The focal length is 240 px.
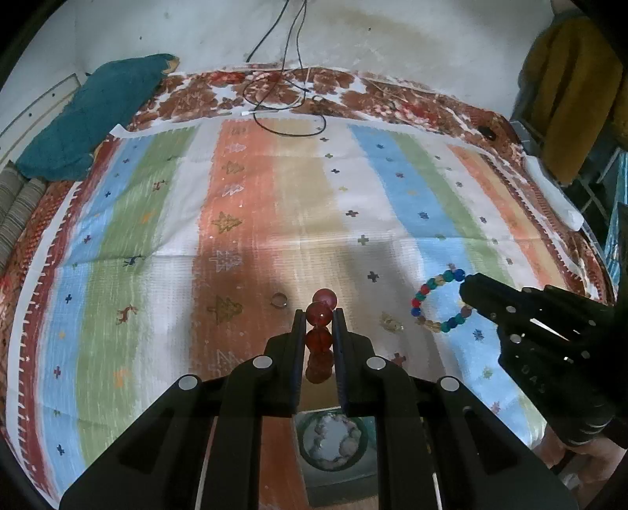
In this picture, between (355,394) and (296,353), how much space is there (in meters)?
0.03

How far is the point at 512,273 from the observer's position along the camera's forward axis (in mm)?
370

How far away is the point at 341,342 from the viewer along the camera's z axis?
88 millimetres

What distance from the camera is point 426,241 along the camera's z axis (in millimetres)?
355

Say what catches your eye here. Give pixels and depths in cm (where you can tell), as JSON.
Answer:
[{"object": "red bead bracelet", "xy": [320, 314]}, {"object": "striped woven cloth", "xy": [275, 204], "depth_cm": 36.0}]

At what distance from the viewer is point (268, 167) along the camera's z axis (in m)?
0.41

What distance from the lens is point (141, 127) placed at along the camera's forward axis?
18.02 inches

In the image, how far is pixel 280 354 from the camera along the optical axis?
0.268ft

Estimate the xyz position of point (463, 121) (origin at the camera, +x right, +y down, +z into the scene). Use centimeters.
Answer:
(59.4, -56.3, 74.1)

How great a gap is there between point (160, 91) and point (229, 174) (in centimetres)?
58.3

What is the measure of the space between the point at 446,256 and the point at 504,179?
1.918ft

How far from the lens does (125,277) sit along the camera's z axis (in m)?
0.25

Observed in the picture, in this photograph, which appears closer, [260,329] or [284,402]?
[284,402]

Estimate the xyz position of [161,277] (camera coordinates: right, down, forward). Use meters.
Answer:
(-0.198, 0.024, 0.259)

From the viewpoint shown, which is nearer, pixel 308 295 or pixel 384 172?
pixel 308 295

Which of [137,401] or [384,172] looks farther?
[384,172]

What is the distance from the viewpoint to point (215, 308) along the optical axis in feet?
0.83

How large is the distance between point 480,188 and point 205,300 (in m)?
0.67
